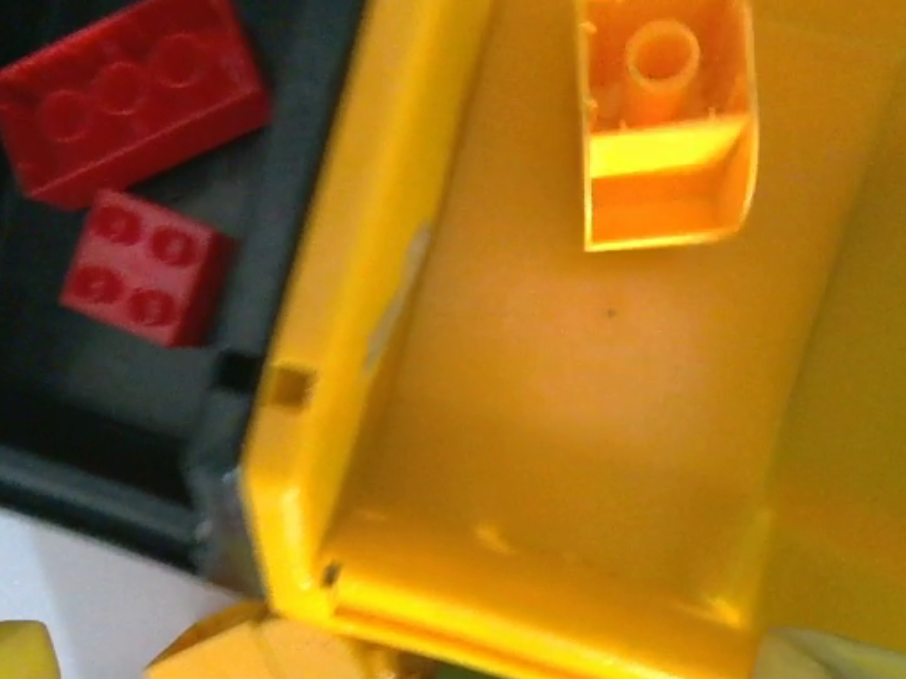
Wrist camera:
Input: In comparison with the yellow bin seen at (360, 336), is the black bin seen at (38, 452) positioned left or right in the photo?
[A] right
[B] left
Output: [B]
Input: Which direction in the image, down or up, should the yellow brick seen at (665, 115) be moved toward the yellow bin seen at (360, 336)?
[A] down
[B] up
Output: [A]
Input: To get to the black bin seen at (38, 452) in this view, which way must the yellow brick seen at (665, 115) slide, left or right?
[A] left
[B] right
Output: [A]
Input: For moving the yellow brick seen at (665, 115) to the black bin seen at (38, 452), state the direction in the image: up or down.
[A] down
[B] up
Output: [A]
